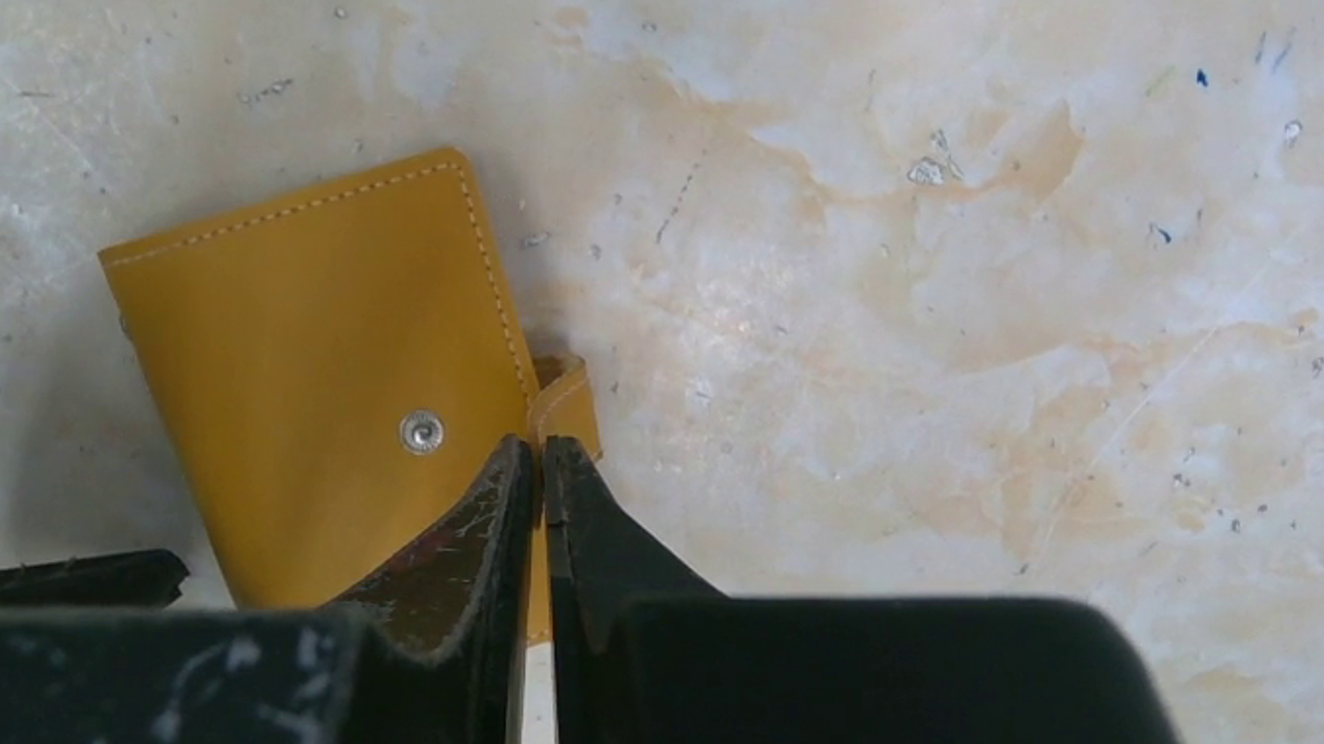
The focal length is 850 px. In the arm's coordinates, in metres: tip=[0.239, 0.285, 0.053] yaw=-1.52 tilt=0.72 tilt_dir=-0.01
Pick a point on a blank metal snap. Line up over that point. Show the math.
Blank metal snap: pixel (422, 426)
Going straight down, the gripper lands at: (538, 418)
Gap right in the image ≈ -0.024 m
Gap up in the image ≈ -0.003 m
Image right, in the arm's axes = (cos(yaw), sin(yaw)) = (cos(-1.52), sin(-1.52)) = (0.051, -0.999)
Image up, in the arm's axes = (-sin(yaw), cos(yaw)) = (0.999, 0.051)
Move = gap right * image right + gap up * image up = -0.024 * (0.051, -0.999) + (-0.003) * (0.999, 0.051) = (-0.004, 0.024) m
Goal = tip + move = (0.239, 0.285) + (-0.004, 0.024) = (0.235, 0.309) m
Distance to move = sqrt((-0.004)^2 + 0.024^2) = 0.024 m
Lined up before moving (within 0.02 m)? 0.024 >= 0.02, so no
